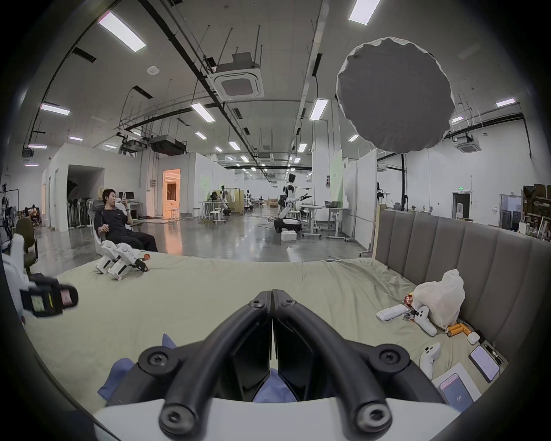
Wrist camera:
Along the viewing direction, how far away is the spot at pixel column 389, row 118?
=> It's roughly 0.76 m from the lens.
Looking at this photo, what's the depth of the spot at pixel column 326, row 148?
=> I'd say 5.53 m.
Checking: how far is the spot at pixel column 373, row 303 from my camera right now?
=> I'd say 0.52 m.
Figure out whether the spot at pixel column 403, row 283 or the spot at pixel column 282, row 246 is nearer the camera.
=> The spot at pixel column 403, row 283 is the nearer one.
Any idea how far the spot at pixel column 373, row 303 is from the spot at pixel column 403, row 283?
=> I get 0.26 m.
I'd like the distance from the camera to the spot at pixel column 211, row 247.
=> Looks like 2.95 m.
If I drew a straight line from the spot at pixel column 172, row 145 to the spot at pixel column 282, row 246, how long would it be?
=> ~6.11 m
